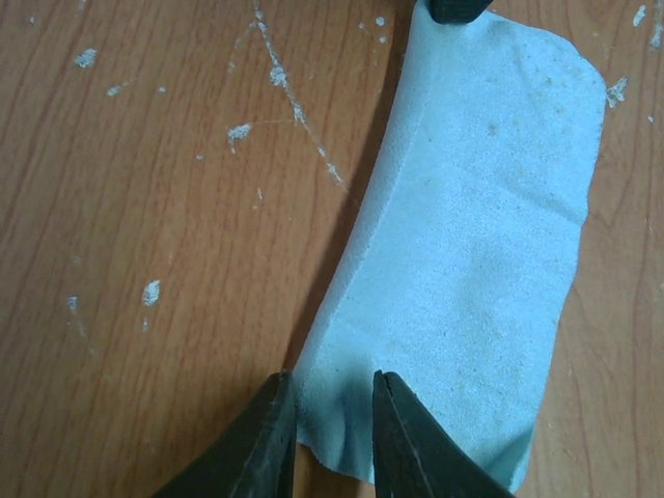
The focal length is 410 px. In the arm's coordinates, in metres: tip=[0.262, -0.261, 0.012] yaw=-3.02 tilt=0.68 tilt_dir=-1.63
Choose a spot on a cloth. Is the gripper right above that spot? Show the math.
Cloth: pixel (448, 291)
Where the gripper would land: (332, 397)
Error right in the image: about 0.032 m
Error up in the image: about 0.026 m
Image right, in the arm's axes = (cos(yaw), sin(yaw)) = (cos(-3.02), sin(-3.02)) = (-0.993, -0.121)
Image up, in the arm's axes = (-sin(yaw), cos(yaw)) = (0.121, -0.993)
Move = error right * image right + error up * image up = 0.032 * (-0.993, -0.121) + 0.026 * (0.121, -0.993) = (-0.029, -0.030) m
Goal = tip + move = (0.262, -0.261) + (-0.029, -0.030) = (0.233, -0.291) m
Distance to move = sqrt((-0.029)^2 + (-0.030)^2) = 0.042 m
Lined up (within 0.02 m)? 0.042 >= 0.02, so no
